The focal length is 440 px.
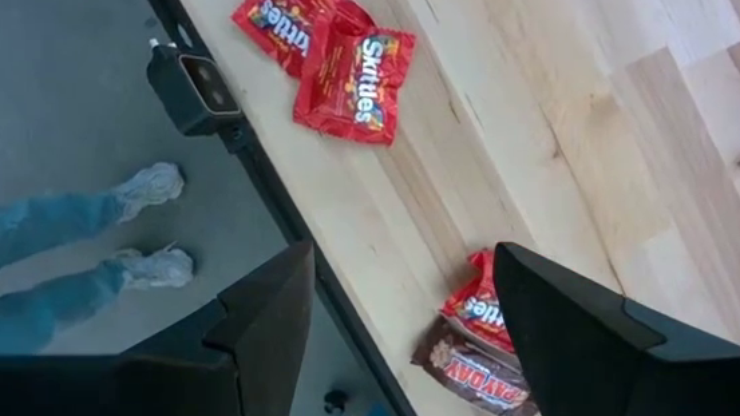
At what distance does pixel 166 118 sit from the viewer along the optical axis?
1200mm

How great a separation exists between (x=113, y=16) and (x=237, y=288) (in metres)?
1.388

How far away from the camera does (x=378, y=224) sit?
32.2cm

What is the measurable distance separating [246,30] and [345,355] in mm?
1094

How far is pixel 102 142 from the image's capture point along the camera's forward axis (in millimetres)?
1236

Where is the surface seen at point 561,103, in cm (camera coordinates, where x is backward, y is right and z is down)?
(-29.0, 13.0, -7.1)

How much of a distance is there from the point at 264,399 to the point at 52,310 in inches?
46.20

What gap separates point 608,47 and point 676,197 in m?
0.113

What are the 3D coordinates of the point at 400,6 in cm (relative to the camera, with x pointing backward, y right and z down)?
(-29.1, 2.1, -13.8)

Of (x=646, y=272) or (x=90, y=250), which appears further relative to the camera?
(x=90, y=250)

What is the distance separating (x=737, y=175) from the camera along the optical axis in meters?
0.285

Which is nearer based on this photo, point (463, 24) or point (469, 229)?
point (463, 24)

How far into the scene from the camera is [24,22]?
1.199m

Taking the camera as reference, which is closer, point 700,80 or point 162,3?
point 700,80

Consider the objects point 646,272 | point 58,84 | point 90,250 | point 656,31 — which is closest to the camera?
point 656,31

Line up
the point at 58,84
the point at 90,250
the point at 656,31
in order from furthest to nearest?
the point at 90,250
the point at 58,84
the point at 656,31

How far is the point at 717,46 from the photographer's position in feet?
0.892

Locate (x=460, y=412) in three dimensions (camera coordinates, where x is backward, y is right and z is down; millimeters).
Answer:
(-342, 71, 160)

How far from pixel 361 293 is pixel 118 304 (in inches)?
49.72

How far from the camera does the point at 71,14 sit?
1178mm

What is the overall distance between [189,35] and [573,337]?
326 millimetres

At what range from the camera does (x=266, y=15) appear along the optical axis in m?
0.293

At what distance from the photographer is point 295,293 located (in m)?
0.088
